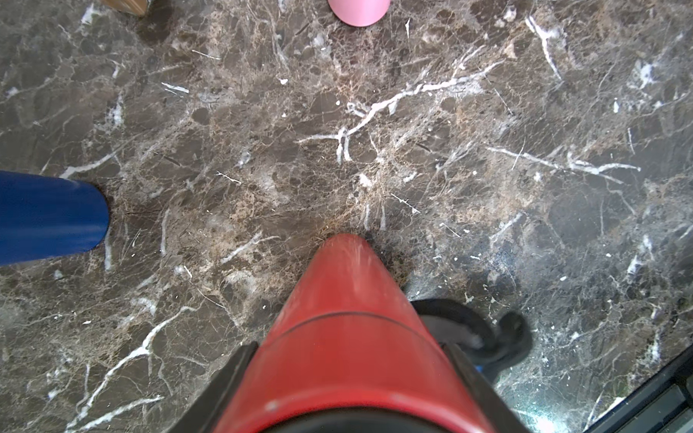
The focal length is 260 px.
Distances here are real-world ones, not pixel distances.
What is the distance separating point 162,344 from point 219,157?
7.05 inches

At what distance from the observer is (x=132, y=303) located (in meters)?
0.249

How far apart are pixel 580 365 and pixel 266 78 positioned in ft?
1.427

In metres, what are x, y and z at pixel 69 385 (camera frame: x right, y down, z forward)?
(-0.265, 0.151, 0.247)

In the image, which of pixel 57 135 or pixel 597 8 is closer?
pixel 57 135

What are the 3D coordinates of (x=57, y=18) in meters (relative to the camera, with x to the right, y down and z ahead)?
(-0.273, -0.175, 0.240)

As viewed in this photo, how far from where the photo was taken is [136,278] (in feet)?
0.816

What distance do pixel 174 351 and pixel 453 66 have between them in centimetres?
38.6

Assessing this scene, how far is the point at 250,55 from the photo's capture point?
251 millimetres

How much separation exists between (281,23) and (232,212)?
0.182 metres

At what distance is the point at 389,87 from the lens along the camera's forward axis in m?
0.260

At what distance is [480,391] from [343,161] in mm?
216

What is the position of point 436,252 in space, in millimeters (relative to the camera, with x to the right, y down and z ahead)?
(93, 35, 266)

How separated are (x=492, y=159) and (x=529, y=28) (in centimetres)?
13.6

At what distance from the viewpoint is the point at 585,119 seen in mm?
274

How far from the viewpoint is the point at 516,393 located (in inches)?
10.82

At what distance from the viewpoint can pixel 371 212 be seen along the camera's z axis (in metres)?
0.261

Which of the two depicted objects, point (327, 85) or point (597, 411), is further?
point (597, 411)

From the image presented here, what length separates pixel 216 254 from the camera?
253mm

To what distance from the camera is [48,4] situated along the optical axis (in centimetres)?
23.9
